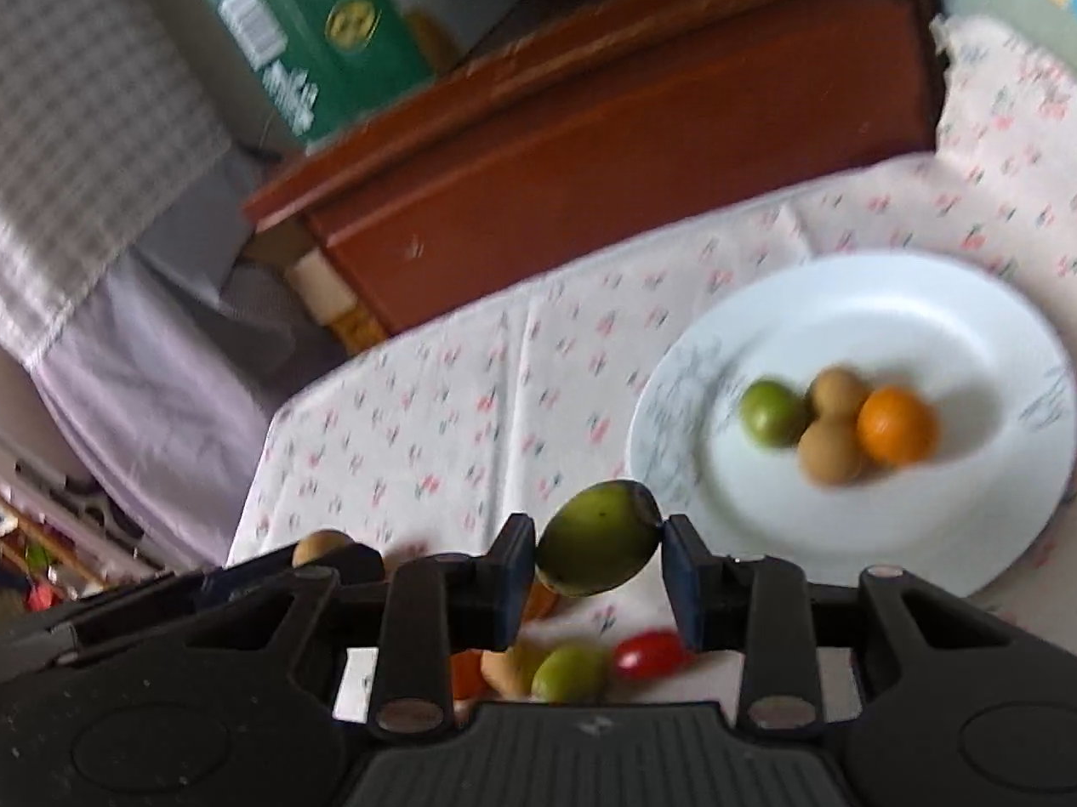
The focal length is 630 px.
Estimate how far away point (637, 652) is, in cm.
22.3
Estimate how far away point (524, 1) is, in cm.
46.3
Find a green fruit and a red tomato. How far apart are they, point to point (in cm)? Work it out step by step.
Green fruit: pixel (775, 417), depth: about 25.7 cm
Red tomato: pixel (652, 655), depth: about 22.0 cm
Gap across the image: about 10.2 cm
Depth gap = 25.7 - 22.0 = 3.7 cm
Distance = sqrt(gap across the image^2 + depth gap^2) = sqrt(10.2^2 + 3.7^2) = 10.9 cm
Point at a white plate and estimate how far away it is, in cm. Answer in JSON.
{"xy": [941, 328], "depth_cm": 27.1}
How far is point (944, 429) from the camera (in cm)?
23.9
